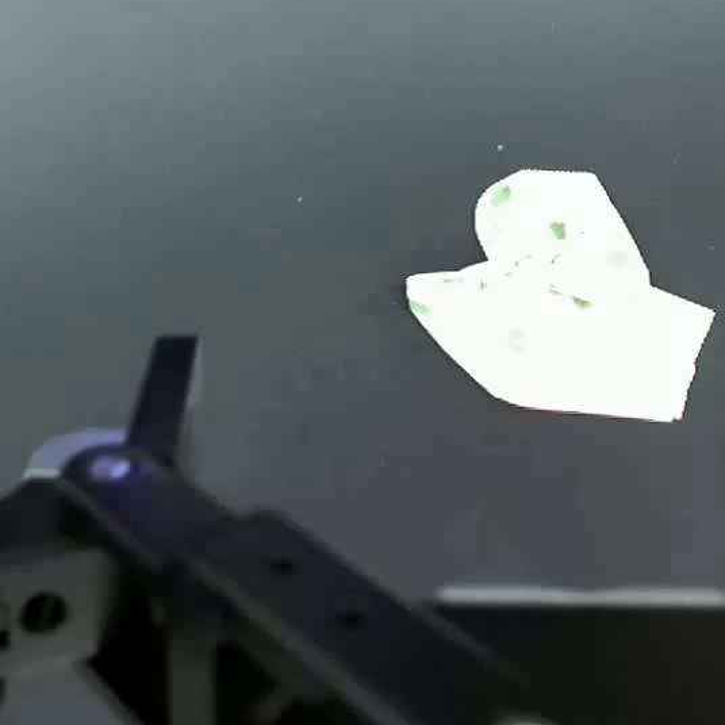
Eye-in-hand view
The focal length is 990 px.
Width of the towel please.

Around 122 millimeters.

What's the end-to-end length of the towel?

Around 177 millimeters.

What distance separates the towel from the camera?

Around 598 millimeters.

